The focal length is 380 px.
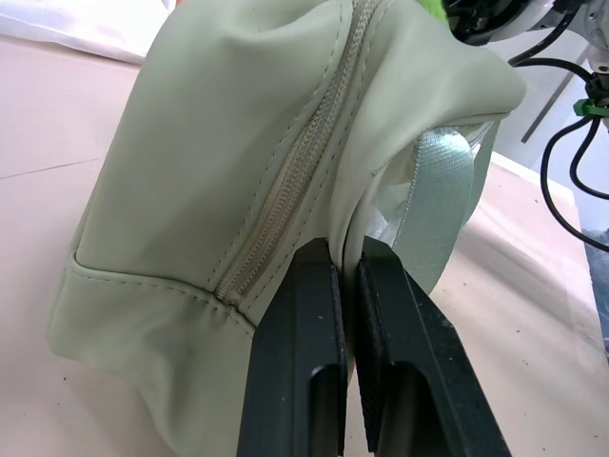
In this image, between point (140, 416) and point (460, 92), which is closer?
point (460, 92)

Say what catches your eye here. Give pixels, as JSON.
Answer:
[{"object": "green strap band", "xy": [440, 204]}]

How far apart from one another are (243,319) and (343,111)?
0.211 ft

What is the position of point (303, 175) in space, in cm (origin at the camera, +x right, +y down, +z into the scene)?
(0.0, -1.4, 9.7)

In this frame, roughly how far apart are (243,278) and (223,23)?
0.068 m

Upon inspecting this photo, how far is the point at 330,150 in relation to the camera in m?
0.094

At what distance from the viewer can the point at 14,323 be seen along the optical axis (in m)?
0.144

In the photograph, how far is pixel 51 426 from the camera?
126mm

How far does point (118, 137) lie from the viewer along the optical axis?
104 millimetres

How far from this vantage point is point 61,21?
386mm

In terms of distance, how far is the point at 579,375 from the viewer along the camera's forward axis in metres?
0.261

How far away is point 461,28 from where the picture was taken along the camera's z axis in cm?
21.3

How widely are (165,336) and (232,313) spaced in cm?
2.7

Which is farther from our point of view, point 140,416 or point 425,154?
point 140,416

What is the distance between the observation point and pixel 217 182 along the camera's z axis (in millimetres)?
102

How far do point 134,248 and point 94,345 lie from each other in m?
0.045

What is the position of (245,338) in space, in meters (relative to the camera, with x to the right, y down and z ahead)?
(-0.017, 0.032, 0.110)

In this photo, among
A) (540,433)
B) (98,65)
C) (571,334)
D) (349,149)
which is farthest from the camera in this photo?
(98,65)
